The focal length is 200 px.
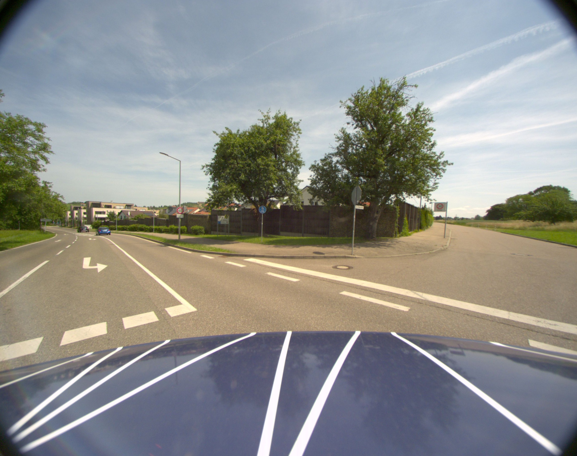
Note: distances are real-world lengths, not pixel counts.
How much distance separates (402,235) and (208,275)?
17564 mm

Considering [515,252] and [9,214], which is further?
[9,214]

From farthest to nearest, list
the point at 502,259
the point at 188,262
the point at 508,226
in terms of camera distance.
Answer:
the point at 508,226
the point at 502,259
the point at 188,262

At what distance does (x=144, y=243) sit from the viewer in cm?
2026

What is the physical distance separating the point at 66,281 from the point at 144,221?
187 feet

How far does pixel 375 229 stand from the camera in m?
15.1

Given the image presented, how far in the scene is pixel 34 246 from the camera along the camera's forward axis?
18.4m

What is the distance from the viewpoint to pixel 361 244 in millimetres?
14178

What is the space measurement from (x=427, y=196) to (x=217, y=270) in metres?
14.7

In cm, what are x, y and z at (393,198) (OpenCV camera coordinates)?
(849, -255, 1657)

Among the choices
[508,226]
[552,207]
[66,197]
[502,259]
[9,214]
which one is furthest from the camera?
[66,197]

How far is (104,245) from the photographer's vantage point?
1825 centimetres

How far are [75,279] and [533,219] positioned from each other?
67591 mm

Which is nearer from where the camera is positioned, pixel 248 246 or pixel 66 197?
pixel 248 246

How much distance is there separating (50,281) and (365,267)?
35.4ft

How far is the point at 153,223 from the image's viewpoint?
159ft

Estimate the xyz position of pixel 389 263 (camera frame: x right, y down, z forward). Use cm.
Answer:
(469, 155, 954)

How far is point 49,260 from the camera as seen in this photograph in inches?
404

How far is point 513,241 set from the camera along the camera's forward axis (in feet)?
67.1

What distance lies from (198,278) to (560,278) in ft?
40.5

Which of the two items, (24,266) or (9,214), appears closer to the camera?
(24,266)

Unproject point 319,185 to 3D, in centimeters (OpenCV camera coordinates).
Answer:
(245, -370, 1664)

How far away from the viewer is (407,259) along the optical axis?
34.4ft
